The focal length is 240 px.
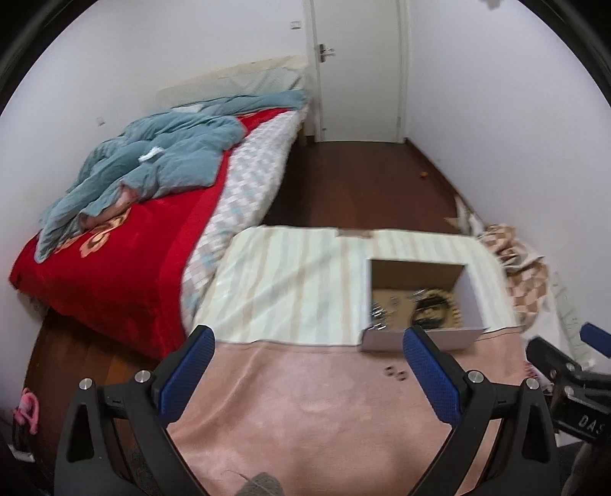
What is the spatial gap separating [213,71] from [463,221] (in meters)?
2.327

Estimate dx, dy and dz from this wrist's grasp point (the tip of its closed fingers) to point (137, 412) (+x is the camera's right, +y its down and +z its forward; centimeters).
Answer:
(-5.1, 1.2, -8.6)

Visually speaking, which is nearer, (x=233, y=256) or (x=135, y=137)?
(x=233, y=256)

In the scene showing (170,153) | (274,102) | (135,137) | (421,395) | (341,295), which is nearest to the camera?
(421,395)

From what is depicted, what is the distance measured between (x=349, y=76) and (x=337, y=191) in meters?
1.283

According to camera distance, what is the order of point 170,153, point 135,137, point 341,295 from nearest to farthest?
point 341,295 → point 170,153 → point 135,137

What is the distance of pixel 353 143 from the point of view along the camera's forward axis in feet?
6.953

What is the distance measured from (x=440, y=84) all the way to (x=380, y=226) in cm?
123.3

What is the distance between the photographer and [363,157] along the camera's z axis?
1841mm

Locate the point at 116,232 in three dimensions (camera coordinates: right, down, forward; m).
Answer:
(-0.538, -0.074, 0.493)

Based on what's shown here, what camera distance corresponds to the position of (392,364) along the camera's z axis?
294 mm

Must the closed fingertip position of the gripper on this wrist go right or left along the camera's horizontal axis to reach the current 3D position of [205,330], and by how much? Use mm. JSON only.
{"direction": "left", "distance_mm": 49}

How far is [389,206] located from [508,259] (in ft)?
2.646

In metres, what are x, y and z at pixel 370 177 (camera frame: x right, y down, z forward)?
(0.457, -0.589, 1.583)

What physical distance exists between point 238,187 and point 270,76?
1.697m

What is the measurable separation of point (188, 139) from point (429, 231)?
1.218m

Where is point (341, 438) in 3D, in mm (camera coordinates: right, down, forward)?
(43, 226, 229)

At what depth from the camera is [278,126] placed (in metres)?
1.114

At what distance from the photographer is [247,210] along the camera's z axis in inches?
22.97

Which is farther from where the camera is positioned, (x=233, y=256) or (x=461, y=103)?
(x=461, y=103)

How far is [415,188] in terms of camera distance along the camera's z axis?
145.7 centimetres

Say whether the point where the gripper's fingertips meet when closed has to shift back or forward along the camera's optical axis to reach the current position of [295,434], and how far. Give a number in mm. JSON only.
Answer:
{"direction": "forward", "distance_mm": 105}

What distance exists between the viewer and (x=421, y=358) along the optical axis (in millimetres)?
87

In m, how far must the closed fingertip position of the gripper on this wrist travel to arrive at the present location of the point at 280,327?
0.233

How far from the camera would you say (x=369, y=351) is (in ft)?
1.020

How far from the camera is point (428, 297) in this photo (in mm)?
335

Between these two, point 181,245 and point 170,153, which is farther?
point 170,153
